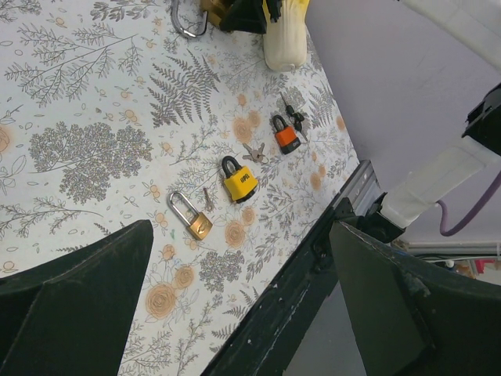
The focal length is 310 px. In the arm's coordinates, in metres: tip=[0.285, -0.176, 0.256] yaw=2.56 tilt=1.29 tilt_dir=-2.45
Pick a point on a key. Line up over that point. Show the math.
Key: pixel (209, 205)
Spot straight below the gripper: (78, 253)
Gap right in the image ~ 0.163 m
Gap up in the image ~ 0.077 m
Image right, in the arm's axes = (cos(yaw), sin(yaw)) = (cos(2.56), sin(2.56)) = (-0.836, 0.549)
Image up, in the arm's axes = (-sin(yaw), cos(yaw)) = (-0.549, -0.836)
Move = gap right * image right + gap up * image up = 0.163 * (-0.836, 0.549) + 0.077 * (-0.549, -0.836) = (-0.179, 0.025) m
Target = tip + move = (0.285, -0.176) + (-0.179, 0.025) = (0.106, -0.151) m
Distance to move = sqrt((-0.179)**2 + 0.025**2) = 0.181 m
Lined up before moving (within 0.02 m)? 0.181 >= 0.02, so no
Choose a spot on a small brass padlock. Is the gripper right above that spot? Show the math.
Small brass padlock: pixel (199, 227)
Spot straight below the gripper: (78, 253)
Gap right in the image ~ 0.141 m
Gap up in the image ~ 0.042 m
Image right, in the arm's axes = (cos(yaw), sin(yaw)) = (cos(2.56), sin(2.56)) = (-0.836, 0.549)
Image up, in the arm's axes = (-sin(yaw), cos(yaw)) = (-0.549, -0.836)
Move = gap right * image right + gap up * image up = 0.141 * (-0.836, 0.549) + 0.042 * (-0.549, -0.836) = (-0.141, 0.042) m
Target = tip + move = (0.285, -0.176) + (-0.141, 0.042) = (0.144, -0.134) m
Distance to move = sqrt((-0.141)**2 + 0.042**2) = 0.147 m
Lined up (within 0.02 m)? 0.147 >= 0.02, so no
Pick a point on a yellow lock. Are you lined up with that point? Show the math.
Yellow lock: pixel (240, 183)
Spot straight below the gripper: (78, 253)
Gap right in the image ~ 0.196 m
Gap up in the image ~ 0.111 m
Image right, in the arm's axes = (cos(yaw), sin(yaw)) = (cos(2.56), sin(2.56)) = (-0.836, 0.549)
Image up, in the arm's axes = (-sin(yaw), cos(yaw)) = (-0.549, -0.836)
Move = gap right * image right + gap up * image up = 0.196 * (-0.836, 0.549) + 0.111 * (-0.549, -0.836) = (-0.225, 0.015) m
Target = tip + move = (0.285, -0.176) + (-0.225, 0.015) = (0.060, -0.161) m
Distance to move = sqrt((-0.225)**2 + 0.015**2) = 0.225 m
Lined up (within 0.02 m)? 0.225 >= 0.02, so no
